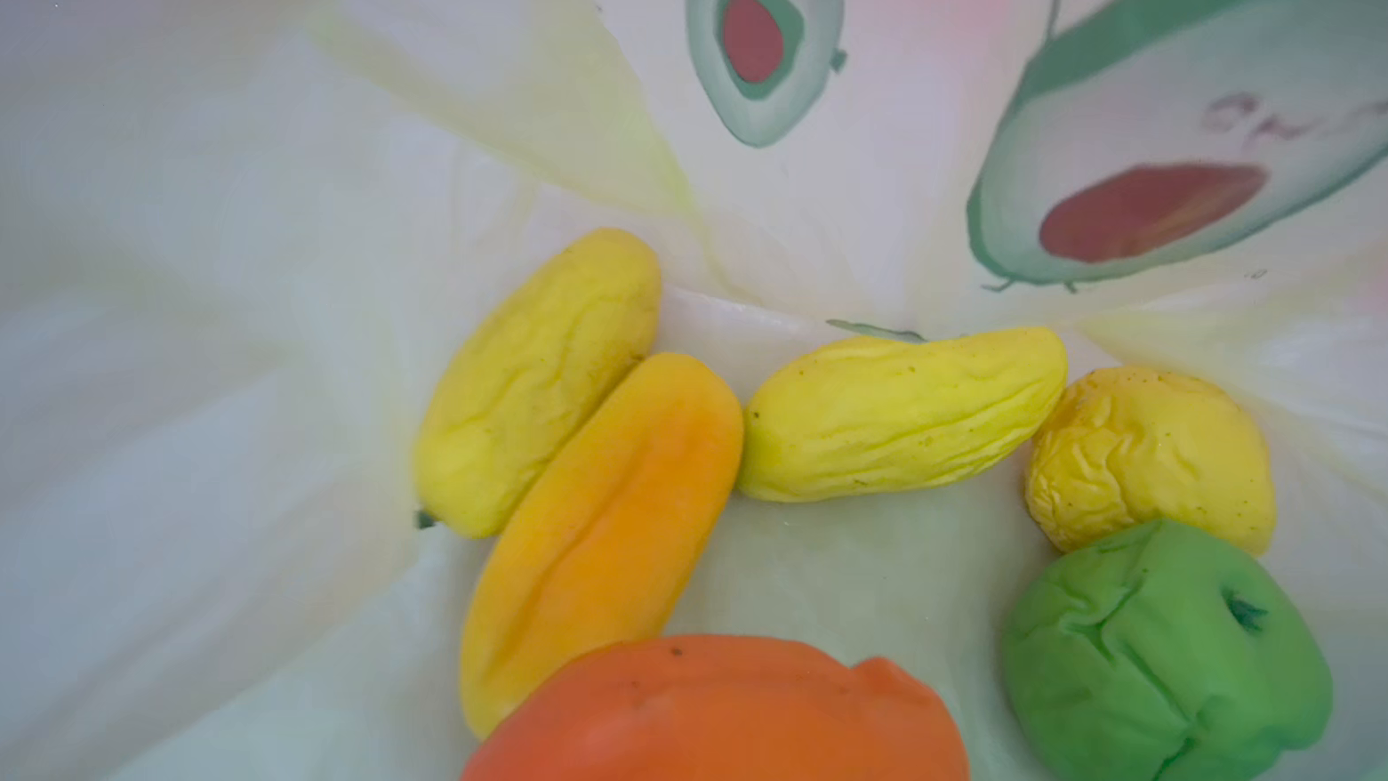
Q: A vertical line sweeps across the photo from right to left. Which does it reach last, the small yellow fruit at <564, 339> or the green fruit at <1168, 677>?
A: The small yellow fruit
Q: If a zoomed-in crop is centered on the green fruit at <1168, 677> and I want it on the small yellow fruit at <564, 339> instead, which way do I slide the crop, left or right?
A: Left
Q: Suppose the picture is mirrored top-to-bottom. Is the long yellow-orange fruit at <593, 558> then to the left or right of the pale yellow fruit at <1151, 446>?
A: Left
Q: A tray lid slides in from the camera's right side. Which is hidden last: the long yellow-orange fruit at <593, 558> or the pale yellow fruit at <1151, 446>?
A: The long yellow-orange fruit
